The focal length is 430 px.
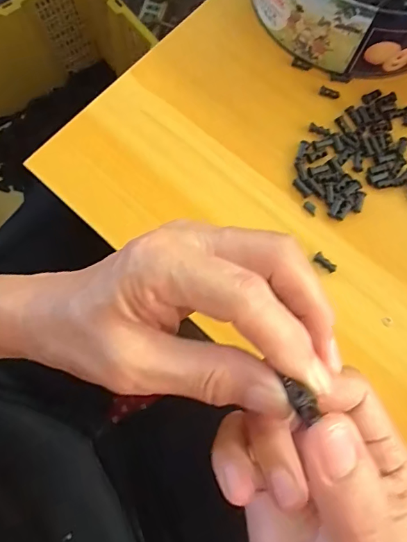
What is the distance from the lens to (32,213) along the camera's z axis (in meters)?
0.40

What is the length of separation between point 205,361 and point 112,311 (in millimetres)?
42

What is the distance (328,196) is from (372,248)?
1.93 inches

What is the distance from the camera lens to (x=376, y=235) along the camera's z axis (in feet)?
1.05

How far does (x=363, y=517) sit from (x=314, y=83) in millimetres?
292

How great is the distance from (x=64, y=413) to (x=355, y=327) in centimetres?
26.0

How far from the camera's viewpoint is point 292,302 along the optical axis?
0.18 metres

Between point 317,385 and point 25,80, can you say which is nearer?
point 317,385

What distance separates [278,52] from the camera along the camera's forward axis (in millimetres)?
335

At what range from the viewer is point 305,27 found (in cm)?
30.0

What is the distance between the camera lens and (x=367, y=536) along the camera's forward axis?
0.533 feet

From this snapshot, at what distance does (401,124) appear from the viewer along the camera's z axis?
0.33 metres

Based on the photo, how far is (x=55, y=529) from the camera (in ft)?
1.07

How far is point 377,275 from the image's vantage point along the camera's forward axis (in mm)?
317

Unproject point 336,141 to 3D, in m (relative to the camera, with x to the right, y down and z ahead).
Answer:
(0.105, -0.104, 0.323)

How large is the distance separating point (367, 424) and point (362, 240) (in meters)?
0.16

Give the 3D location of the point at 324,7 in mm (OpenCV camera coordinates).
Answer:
(87, -190, 275)

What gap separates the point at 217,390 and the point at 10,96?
0.84 m

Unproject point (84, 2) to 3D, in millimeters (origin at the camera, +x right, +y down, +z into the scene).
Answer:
(-216, -490, 701)
